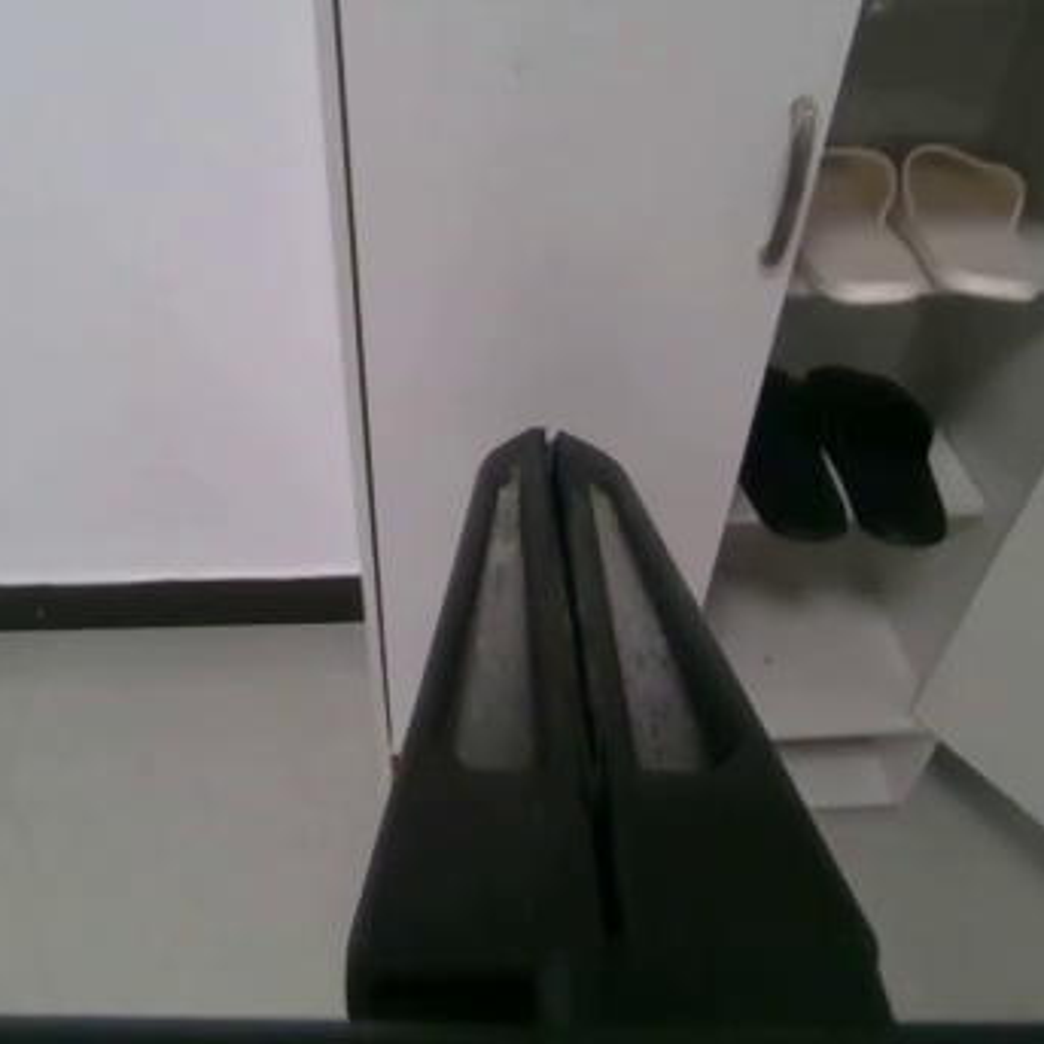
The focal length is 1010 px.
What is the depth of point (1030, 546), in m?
0.677
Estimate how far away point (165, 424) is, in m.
0.875
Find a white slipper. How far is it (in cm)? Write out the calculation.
Position in the image: (963, 190)
Edges: (899, 222), (1018, 222)
Size in the image = 1018 - 899 = 119 px
Physical size ≈ 7.4 cm
Depth = focal length · physical size / size in the image = 1010 · 7.4 / 119 = 62.8 cm
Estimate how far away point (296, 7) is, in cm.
65.3
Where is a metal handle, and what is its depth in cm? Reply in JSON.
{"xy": [808, 105], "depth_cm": 45.4}
